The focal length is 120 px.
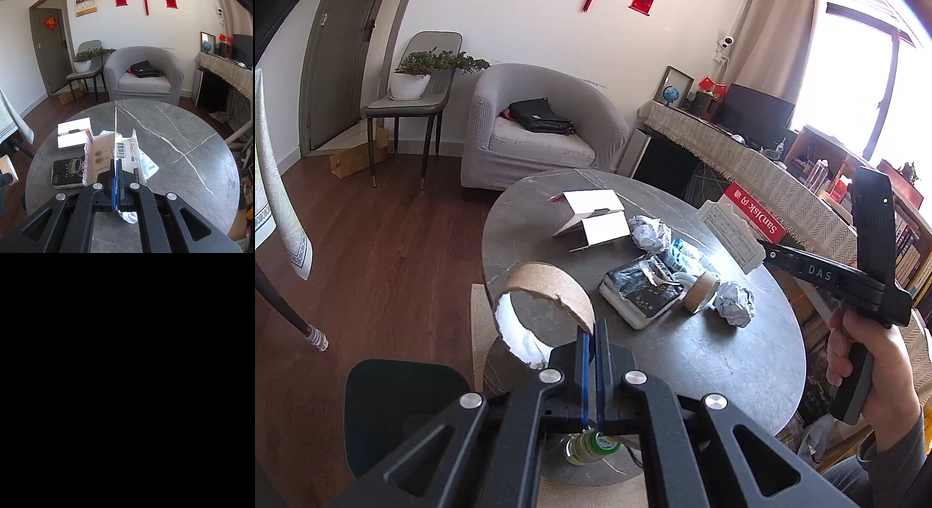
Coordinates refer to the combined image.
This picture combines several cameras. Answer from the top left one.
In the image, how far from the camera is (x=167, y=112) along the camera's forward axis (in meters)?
0.342

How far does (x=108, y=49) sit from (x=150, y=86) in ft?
2.535

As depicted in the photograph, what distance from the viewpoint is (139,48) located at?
4.042 ft

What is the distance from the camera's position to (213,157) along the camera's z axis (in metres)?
0.207

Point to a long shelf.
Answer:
(242,78)

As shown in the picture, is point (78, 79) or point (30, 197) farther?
point (78, 79)

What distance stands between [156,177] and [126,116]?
192 millimetres

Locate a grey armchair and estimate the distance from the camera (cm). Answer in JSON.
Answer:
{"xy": [145, 75], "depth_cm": 110.4}

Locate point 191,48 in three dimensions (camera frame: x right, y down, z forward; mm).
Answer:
(866, -1009, 1136)

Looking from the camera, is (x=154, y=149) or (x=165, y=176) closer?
(x=165, y=176)

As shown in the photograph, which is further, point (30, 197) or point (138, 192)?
point (30, 197)

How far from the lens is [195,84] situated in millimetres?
1297

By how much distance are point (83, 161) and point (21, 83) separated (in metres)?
2.180

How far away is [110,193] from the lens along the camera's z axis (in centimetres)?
7.4

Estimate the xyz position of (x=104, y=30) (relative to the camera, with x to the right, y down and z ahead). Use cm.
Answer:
(-25.0, -128.2, 117.9)

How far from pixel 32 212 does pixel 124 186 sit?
0.668 feet

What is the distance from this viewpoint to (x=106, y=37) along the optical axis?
124.7 centimetres

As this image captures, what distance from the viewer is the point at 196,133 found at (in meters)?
0.269

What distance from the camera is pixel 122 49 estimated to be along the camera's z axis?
120.0cm
